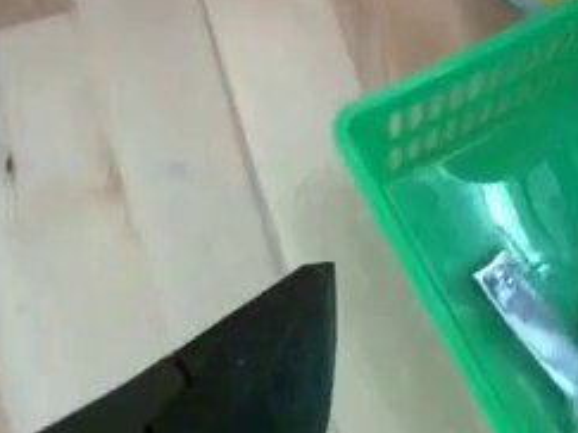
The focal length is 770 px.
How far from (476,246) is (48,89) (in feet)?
0.513

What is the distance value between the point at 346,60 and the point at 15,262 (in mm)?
129

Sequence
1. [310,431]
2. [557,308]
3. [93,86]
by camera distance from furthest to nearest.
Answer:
[93,86] → [557,308] → [310,431]

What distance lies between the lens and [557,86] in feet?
0.850

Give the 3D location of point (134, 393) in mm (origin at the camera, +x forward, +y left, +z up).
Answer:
(72, 13, -15)

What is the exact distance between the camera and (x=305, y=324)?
0.088 m

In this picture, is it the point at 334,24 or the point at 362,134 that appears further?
the point at 334,24

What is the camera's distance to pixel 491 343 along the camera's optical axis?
0.813 feet

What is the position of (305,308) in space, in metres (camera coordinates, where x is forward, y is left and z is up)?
(0.091, -0.002, -0.010)

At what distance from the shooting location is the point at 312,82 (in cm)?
27.6

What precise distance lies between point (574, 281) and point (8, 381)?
7.27 inches

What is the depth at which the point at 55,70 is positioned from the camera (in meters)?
0.280

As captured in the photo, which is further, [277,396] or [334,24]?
[334,24]

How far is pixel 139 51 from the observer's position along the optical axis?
0.280 meters

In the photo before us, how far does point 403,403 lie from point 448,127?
91 mm

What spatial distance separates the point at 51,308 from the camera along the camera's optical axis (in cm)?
26.4

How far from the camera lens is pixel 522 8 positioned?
0.272 m

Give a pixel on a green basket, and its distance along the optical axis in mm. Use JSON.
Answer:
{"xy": [436, 146], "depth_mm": 257}
